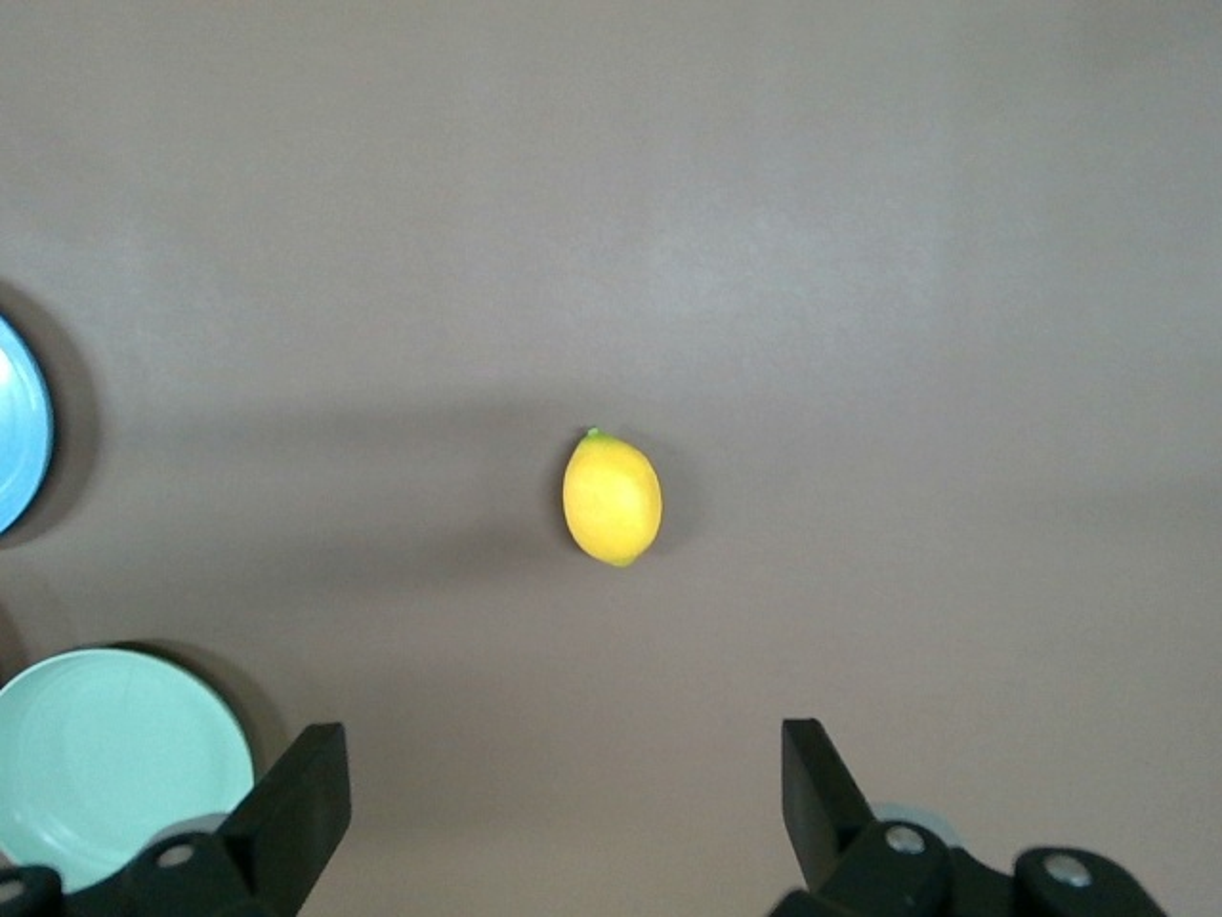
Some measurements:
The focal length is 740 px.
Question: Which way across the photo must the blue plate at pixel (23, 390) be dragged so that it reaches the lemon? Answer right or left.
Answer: Right

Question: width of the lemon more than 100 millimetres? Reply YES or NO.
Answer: NO

